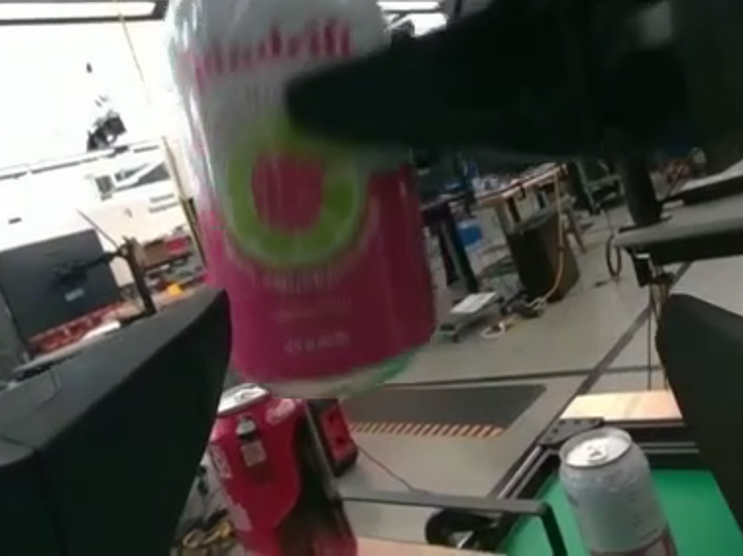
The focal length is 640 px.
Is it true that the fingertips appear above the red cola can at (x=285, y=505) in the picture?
yes
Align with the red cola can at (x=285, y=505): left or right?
left
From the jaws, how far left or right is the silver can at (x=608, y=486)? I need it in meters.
right 0.145
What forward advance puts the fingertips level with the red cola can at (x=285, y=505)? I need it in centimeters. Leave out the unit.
18.7
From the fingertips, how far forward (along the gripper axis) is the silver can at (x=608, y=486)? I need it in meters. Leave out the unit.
0.261
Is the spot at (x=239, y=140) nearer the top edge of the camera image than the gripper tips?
yes
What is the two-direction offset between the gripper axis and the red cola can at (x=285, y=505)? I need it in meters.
left 0.070, down 0.230
